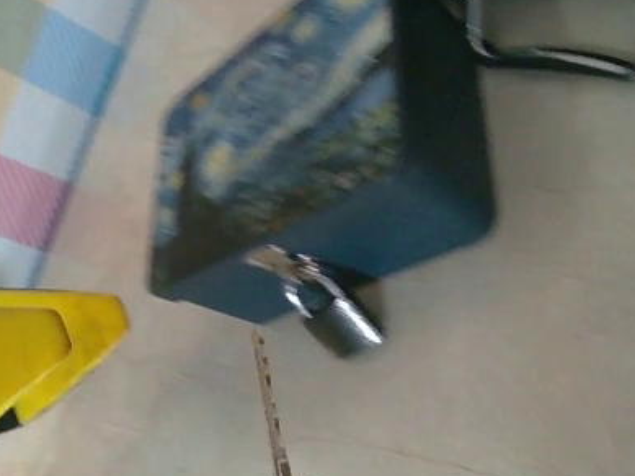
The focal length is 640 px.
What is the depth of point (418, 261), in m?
0.30
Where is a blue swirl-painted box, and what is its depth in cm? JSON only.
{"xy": [330, 144], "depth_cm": 26.5}
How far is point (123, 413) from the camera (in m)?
0.48
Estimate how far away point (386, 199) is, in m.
0.25
